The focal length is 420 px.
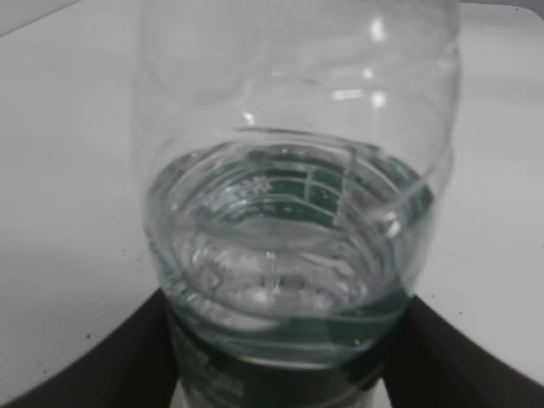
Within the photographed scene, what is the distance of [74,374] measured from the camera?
0.076 meters

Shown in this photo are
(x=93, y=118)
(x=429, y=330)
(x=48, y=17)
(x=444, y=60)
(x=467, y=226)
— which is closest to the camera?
(x=429, y=330)

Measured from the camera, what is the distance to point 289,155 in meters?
0.257

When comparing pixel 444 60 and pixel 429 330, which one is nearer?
pixel 429 330

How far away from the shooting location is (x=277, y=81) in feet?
1.216

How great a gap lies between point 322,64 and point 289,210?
233mm

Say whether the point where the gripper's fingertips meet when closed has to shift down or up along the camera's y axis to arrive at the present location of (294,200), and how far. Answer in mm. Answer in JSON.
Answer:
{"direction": "up", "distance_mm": 30}

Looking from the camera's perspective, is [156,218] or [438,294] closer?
[438,294]

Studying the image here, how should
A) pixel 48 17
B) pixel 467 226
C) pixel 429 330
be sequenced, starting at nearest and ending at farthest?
pixel 429 330
pixel 467 226
pixel 48 17

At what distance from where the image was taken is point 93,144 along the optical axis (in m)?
0.269

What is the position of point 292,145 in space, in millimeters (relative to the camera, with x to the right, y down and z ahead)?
(13, -29, 270)

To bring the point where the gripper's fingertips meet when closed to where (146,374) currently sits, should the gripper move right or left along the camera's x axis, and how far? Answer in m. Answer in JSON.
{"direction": "left", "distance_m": 0.029}

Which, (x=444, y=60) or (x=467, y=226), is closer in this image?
(x=467, y=226)

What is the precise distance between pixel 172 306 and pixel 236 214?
105 mm

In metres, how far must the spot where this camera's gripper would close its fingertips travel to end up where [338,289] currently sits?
0.053

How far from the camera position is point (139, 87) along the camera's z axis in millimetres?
352

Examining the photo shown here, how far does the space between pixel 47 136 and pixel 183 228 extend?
13.7 cm

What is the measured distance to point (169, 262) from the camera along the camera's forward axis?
0.187 meters

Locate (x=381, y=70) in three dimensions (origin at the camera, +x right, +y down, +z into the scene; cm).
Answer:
(10.1, -11.1, 38.8)

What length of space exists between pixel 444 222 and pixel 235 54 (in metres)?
0.277

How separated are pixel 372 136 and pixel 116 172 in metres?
0.170

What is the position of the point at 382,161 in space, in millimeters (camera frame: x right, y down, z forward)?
(69, -18, 262)

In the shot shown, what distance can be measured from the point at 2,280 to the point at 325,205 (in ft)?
0.490

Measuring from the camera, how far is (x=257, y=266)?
6.80 inches

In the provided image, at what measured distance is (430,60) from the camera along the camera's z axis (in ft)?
1.289

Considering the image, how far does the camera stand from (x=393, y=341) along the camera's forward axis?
0.339 feet

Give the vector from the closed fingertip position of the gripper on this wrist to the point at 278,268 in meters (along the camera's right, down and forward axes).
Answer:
(0.000, -0.003, 0.052)
